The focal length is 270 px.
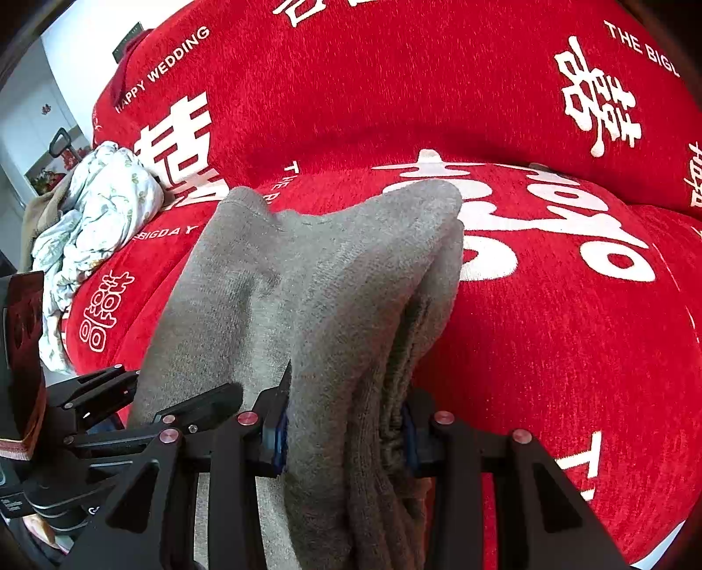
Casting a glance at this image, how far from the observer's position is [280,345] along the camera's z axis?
0.432ft

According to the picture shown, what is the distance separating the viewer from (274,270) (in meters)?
0.171

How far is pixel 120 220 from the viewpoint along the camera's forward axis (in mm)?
477

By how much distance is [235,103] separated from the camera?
399mm

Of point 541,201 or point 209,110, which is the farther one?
point 209,110

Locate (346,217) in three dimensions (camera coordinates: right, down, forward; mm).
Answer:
(2, -52, 164)

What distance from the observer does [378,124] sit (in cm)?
34.3

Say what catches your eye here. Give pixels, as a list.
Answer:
- garment (316, 298)

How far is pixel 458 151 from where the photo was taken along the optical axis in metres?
0.348

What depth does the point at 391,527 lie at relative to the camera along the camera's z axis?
73 millimetres

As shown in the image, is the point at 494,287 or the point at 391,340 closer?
the point at 391,340

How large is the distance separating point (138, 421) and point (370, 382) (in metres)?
0.132

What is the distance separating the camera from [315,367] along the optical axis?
80mm

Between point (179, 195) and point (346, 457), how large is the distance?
78.6cm

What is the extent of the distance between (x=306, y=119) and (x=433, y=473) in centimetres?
46.7

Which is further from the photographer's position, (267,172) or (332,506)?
(267,172)

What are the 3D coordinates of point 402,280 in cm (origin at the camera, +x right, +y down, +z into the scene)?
(1.8, -0.6, 8.5)

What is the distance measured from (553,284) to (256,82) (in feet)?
1.771
